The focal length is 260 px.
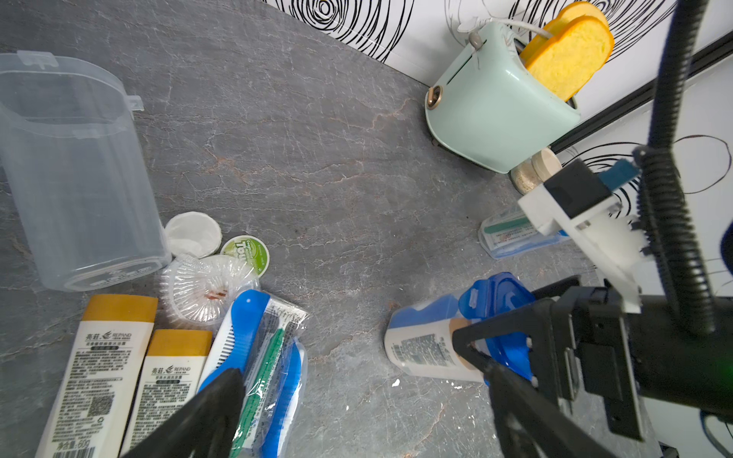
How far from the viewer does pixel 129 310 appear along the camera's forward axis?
0.20 metres

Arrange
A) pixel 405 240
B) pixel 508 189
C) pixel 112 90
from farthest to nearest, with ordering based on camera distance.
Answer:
pixel 508 189 > pixel 405 240 > pixel 112 90

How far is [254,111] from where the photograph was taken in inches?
12.87

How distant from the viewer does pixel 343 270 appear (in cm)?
31.3

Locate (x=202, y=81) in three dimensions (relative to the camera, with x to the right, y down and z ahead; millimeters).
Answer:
(-194, -170, 307)

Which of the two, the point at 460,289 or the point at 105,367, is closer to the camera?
the point at 105,367

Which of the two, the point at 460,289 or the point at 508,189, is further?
the point at 508,189

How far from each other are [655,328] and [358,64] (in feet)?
1.62

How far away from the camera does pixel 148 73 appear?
0.28 metres

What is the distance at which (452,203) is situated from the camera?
459mm

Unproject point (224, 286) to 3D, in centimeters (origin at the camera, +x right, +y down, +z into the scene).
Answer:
(-12.9, 4.7, 23.6)

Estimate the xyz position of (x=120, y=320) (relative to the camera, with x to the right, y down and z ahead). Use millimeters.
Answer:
(-185, 62, 193)

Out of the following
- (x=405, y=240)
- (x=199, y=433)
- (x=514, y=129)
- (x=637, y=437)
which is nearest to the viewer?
(x=199, y=433)

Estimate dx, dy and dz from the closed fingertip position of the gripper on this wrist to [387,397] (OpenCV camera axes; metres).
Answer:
(0.026, 0.123, 0.192)

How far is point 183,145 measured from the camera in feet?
0.89

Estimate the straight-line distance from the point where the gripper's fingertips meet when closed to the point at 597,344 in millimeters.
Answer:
138

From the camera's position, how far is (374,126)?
427 millimetres

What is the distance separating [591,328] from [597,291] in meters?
0.04

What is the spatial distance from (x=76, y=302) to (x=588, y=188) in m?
0.38

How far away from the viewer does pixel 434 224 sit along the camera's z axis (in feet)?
1.37

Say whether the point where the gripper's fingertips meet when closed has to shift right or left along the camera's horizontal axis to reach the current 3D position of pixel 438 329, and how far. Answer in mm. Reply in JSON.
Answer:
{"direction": "right", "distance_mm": 68}

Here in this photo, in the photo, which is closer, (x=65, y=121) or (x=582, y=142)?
(x=65, y=121)

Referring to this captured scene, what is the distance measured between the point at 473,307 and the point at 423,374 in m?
0.11

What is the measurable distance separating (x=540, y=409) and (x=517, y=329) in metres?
0.10

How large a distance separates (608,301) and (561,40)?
382mm

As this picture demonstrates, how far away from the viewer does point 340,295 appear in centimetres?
30.1

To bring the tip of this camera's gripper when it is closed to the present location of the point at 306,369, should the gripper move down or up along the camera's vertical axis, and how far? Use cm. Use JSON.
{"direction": "down", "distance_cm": 7.6}
